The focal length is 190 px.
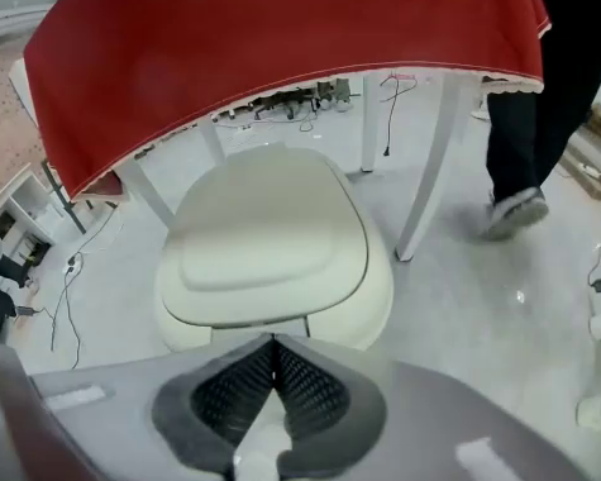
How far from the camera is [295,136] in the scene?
45.39 inches

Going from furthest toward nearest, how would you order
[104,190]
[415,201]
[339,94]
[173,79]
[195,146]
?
[339,94], [195,146], [415,201], [104,190], [173,79]

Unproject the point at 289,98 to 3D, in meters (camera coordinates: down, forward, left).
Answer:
(-1.220, 1.429, 0.066)

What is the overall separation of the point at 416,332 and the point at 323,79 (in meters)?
0.58

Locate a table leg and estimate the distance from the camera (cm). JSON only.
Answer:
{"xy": [437, 166], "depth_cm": 33.8}

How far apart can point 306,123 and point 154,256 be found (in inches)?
49.79

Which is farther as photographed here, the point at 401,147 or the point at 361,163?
the point at 401,147

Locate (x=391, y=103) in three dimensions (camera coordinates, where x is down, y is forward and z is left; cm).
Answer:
(-108.3, 129.9, -75.4)

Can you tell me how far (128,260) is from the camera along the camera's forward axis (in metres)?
0.71

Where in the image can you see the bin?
(268, 239)

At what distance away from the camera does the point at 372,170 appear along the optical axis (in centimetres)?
87.7

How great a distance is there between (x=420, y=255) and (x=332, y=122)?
1.10 meters

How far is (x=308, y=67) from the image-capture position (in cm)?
19.1

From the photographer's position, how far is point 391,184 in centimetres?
81.4

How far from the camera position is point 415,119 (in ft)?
3.93

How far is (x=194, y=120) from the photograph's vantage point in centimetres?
22.5

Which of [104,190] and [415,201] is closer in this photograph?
[104,190]

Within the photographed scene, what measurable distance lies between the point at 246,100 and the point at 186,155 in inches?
48.00

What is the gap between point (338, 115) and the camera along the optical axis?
1.29 metres
